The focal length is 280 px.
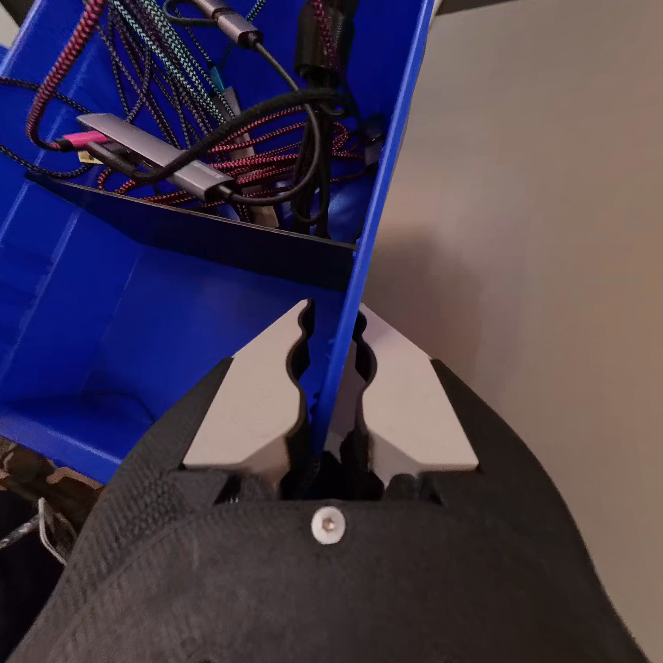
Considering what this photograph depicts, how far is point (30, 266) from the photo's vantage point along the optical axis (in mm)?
168

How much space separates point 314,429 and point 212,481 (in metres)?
0.046

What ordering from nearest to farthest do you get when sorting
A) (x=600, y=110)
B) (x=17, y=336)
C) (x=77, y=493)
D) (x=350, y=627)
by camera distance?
(x=350, y=627) → (x=17, y=336) → (x=600, y=110) → (x=77, y=493)

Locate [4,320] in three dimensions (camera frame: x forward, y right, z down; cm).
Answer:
(16.3, -18.6, -0.6)

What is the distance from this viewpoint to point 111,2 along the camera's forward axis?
14.1 centimetres

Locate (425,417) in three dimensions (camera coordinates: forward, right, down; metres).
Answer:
(0.074, 0.024, 0.022)

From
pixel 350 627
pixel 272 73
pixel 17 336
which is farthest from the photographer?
pixel 272 73

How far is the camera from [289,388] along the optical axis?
3.22 inches

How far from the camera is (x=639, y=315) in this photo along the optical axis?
0.588 ft

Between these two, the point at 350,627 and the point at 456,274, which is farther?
the point at 456,274

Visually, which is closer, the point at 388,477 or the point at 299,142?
the point at 388,477

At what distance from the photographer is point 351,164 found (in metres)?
0.208

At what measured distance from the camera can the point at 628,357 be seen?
0.578 ft

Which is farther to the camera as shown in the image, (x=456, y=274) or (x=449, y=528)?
(x=456, y=274)

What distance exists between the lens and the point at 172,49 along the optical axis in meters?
0.148

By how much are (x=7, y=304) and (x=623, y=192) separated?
403mm

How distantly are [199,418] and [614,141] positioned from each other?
32.9 cm

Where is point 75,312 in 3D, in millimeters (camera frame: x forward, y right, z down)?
(195, -175, -13)

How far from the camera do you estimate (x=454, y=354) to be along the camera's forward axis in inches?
8.58

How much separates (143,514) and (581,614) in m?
0.075

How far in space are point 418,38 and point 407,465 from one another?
153 mm

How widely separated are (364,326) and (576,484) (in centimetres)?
17.3

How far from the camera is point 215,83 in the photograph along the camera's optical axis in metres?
0.179
